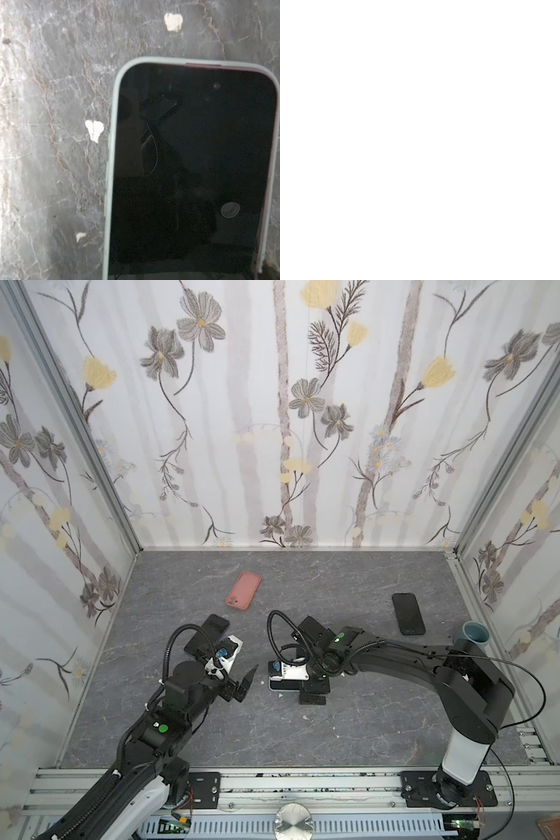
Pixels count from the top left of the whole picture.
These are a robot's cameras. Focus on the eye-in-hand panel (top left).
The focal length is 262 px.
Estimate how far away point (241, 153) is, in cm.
11.8
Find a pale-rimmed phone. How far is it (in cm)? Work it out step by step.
Location: (189, 171)
Edge pixels: (105, 215), (268, 225)
Apparent size = √((268 − 105)² + (225 − 215)²) = 163 px
Actual size ≈ 7.6 cm
Depth = focal length × actual size / apparent size = 262 × 7.6 / 163 = 12.2 cm
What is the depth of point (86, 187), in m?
0.127
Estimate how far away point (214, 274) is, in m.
0.124
